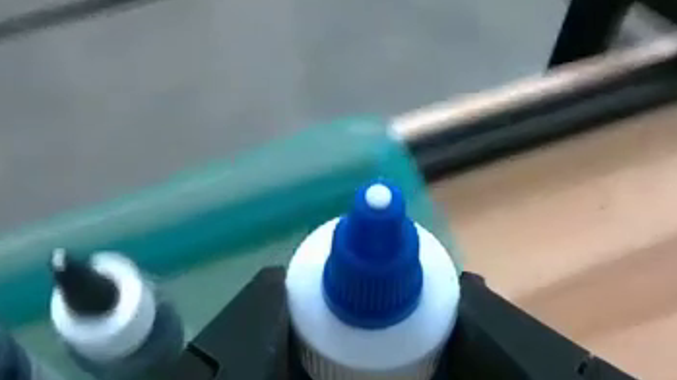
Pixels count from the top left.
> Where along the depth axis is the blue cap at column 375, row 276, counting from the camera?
It's roughly 3.2 inches from the lens.
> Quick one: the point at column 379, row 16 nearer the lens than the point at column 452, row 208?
no
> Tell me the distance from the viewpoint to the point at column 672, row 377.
10.1 inches or so.
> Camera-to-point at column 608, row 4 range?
Looks like 13.7 inches.
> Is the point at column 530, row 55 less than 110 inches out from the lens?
yes
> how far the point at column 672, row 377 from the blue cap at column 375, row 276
~9.0 inches
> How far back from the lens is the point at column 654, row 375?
10.2 inches from the camera.
